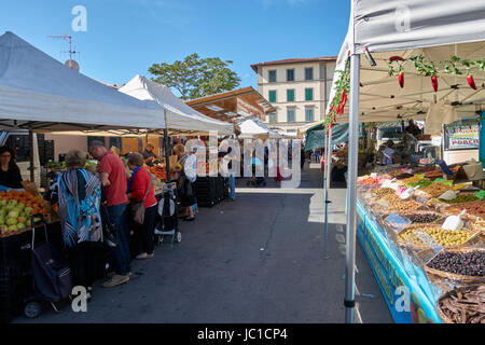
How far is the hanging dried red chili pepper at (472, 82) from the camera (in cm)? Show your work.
Opposite edges: (468, 74), (474, 89)
Physical size: about 12.9 cm
Size in the image = sqrt((474 - 468)^2 + (89 - 74)^2) = 16 px
Focal length: about 320 px
Distance = focal length * physical size / size in the image = 320 * 12.9 / 16 = 258.0 cm
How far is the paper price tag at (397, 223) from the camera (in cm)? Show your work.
Opposite edges: (388, 214), (404, 228)
Physical size: about 26.8 cm
Size in the image = sqrt((404 - 388)^2 + (228 - 214)^2) = 21 px
Distance = focal length * physical size / size in the image = 320 * 26.8 / 21 = 408.4 cm
